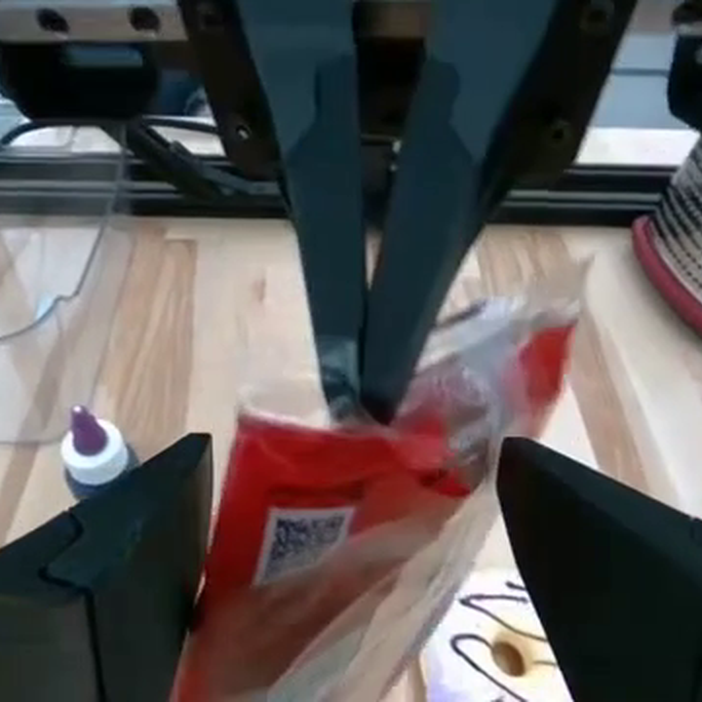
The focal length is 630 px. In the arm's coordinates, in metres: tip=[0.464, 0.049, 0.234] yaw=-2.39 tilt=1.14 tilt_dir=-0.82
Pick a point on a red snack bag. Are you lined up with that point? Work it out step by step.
Red snack bag: at (357, 515)
Spot straight below the gripper: (359, 462)
Gap right in the picture ≈ -0.002 m
Gap up in the picture ≈ -0.018 m
Picture right, in the arm's axes = (cos(yaw), sin(yaw)) = (cos(-2.39), sin(-2.39)) = (-0.731, -0.683)
Picture up, in the arm's axes = (-sin(yaw), cos(yaw)) = (0.683, -0.731)
Move = gap right × picture right + gap up × picture up = -0.002 × (-0.731, -0.683) + (-0.018) × (0.683, -0.731) = (-0.011, 0.015) m
Target = tip + move = (0.464, 0.049) + (-0.011, 0.015) = (0.453, 0.064) m
Distance to move = √((-0.011)² + 0.015²) = 0.019 m
Lined up (within 0.02 m)? 0.019 < 0.02, so yes
